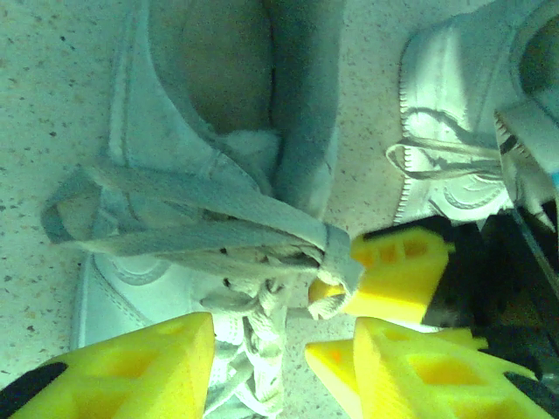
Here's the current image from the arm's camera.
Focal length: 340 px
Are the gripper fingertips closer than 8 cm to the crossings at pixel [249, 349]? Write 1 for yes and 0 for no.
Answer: 1
